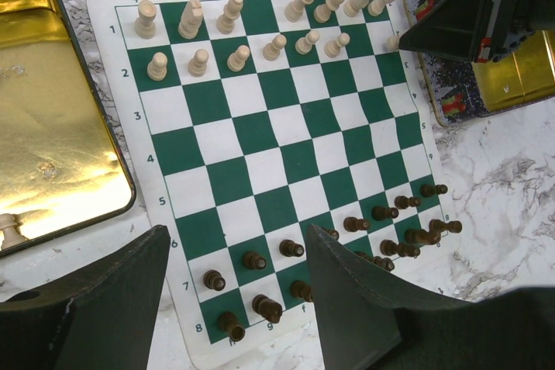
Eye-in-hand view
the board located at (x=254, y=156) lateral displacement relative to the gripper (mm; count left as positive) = -10
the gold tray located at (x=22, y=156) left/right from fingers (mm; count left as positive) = +162
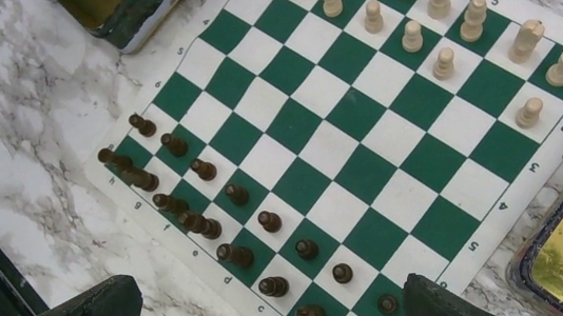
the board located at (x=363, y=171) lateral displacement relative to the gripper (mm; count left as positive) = -68
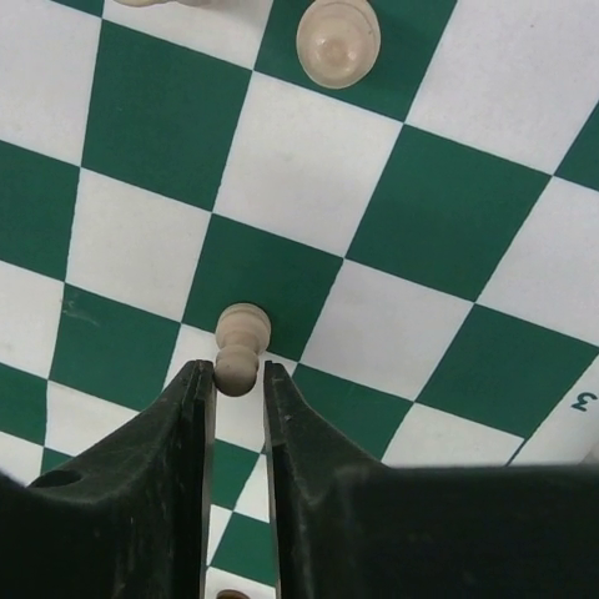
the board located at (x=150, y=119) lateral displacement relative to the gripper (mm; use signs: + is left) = +21
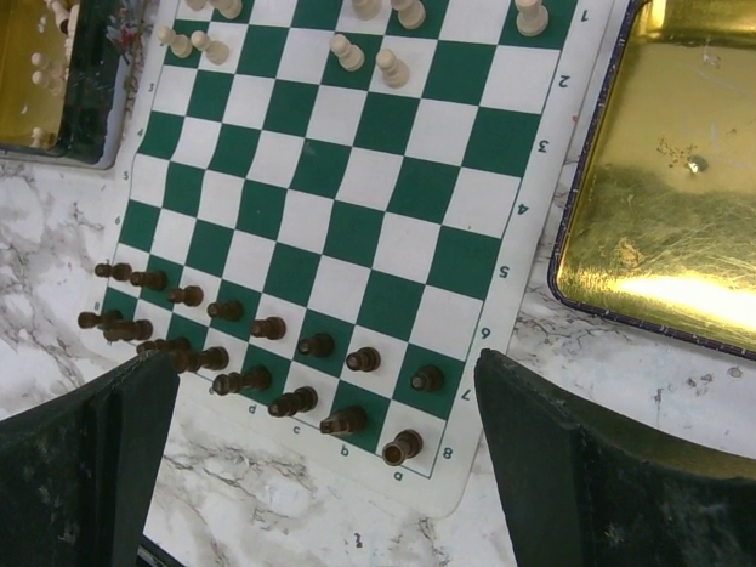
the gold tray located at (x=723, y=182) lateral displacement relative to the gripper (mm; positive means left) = -194
